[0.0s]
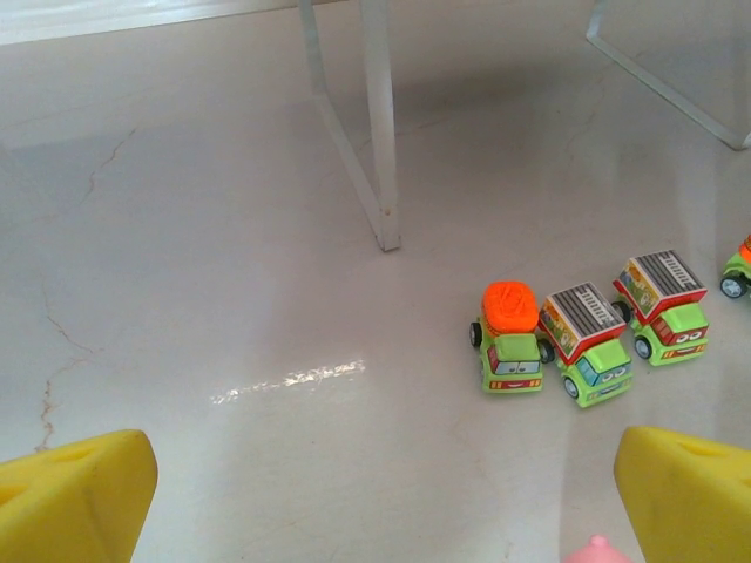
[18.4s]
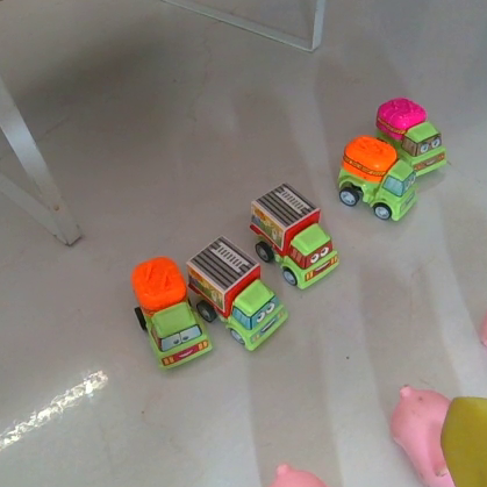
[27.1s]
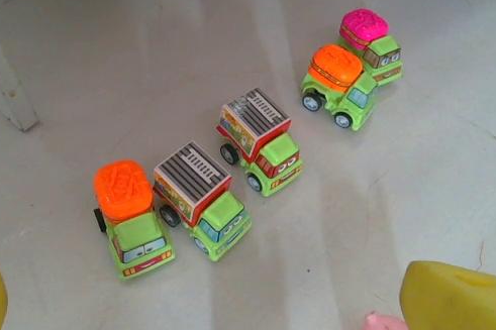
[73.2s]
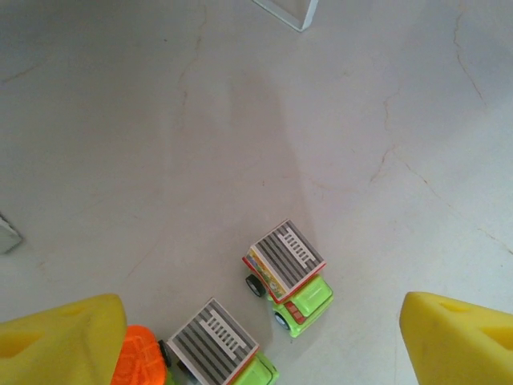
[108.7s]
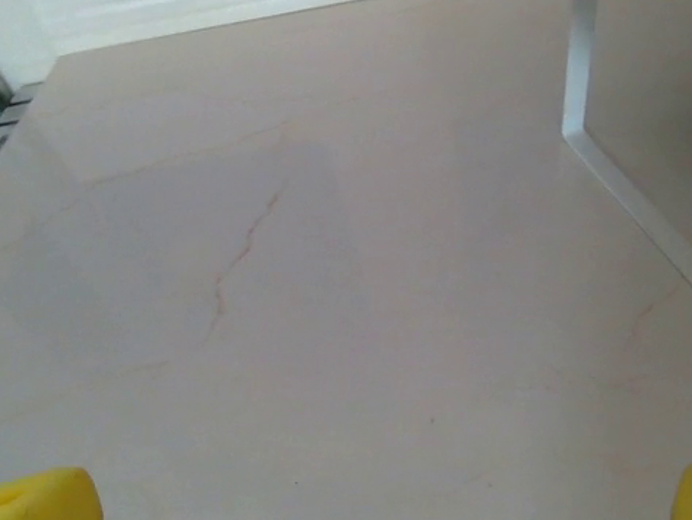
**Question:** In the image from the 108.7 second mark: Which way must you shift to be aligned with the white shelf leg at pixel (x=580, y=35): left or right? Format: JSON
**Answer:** {"estimate": "right"}

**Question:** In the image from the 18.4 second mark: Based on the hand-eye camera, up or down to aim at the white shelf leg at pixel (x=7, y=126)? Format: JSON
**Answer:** {"estimate": "up"}

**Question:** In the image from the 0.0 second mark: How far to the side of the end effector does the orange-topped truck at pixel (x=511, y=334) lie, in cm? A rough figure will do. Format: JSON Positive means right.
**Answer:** {"right_cm": 6}

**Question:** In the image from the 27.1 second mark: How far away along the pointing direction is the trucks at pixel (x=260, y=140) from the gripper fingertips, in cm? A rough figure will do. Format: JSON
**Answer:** {"estimate_cm": 12}

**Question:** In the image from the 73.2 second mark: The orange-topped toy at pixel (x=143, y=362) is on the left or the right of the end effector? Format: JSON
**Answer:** {"estimate": "left"}

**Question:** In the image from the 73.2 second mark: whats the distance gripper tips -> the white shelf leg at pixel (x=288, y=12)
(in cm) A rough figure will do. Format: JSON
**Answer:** {"estimate_cm": 30}

